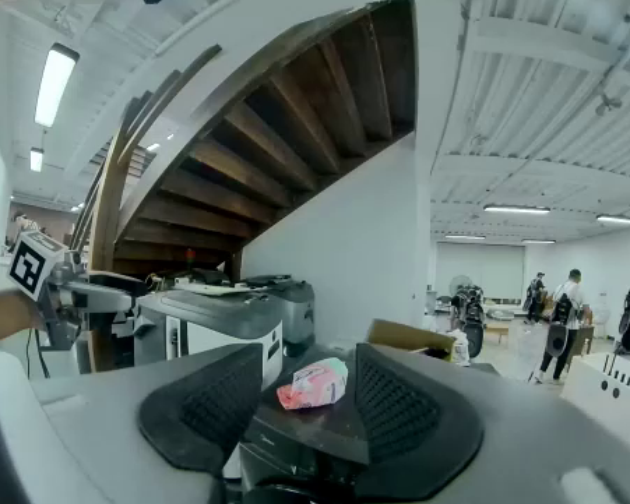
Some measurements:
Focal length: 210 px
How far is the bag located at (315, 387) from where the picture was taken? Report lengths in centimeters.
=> The camera is 54.2 centimeters from the bag located at (315, 387).
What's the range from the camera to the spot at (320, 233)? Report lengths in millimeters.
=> About 1914 millimeters from the camera.
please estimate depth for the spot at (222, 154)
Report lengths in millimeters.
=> About 1116 millimeters from the camera.
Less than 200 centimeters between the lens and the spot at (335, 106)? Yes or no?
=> yes
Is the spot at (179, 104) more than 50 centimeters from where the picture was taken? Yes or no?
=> yes
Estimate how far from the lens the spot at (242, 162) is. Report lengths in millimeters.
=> 1277 millimeters from the camera.
